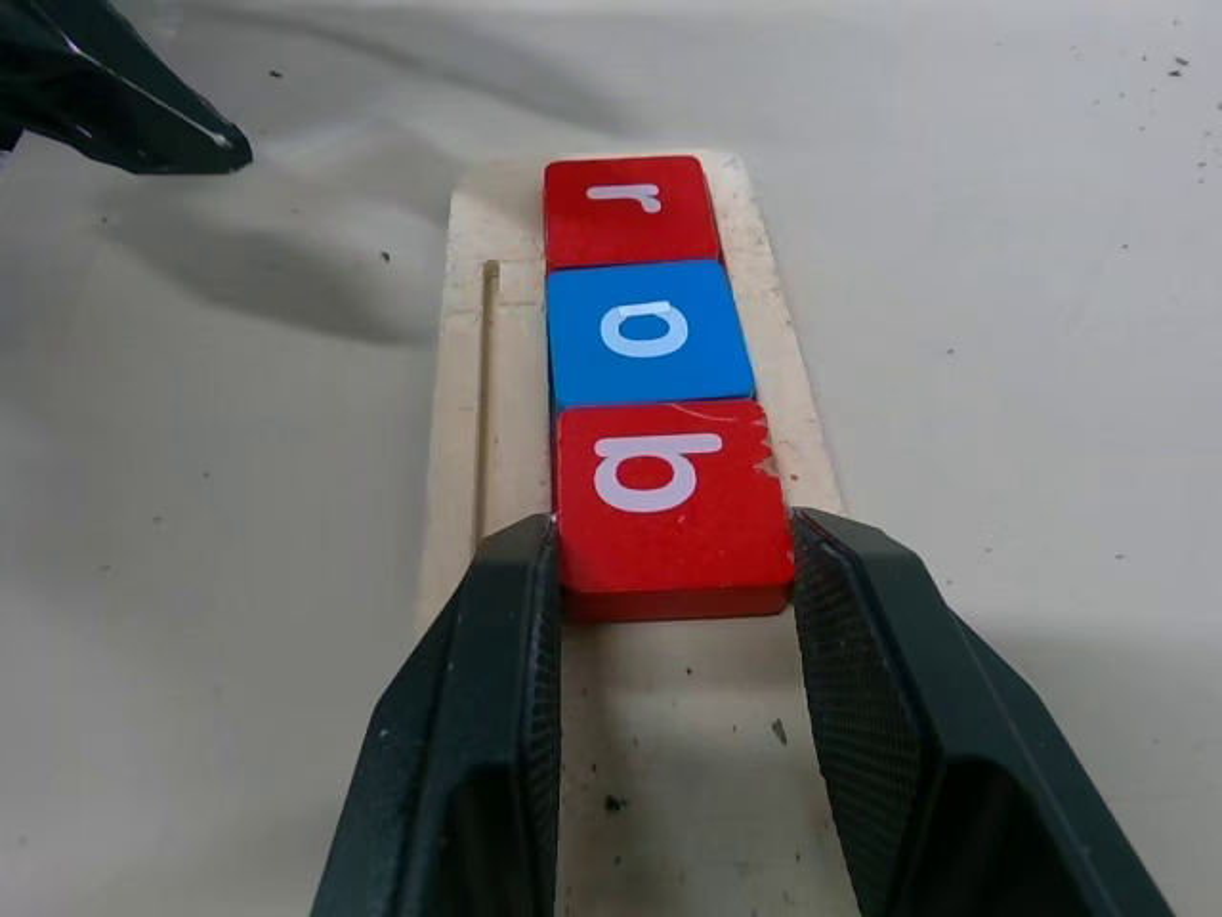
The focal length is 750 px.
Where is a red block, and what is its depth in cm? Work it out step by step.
Position in the image: (669, 488)
Endpoints: (560, 518), (783, 505)
Apparent size = sqrt((783 - 560)^2 + (518 - 505)^2) = 223 px
Actual size ≈ 2.9 cm
Depth = focal length * actual size / apparent size = 750 * 2.9 / 223 = 9.8 cm
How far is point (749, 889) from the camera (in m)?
0.085
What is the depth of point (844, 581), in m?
0.076
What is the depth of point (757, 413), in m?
0.113
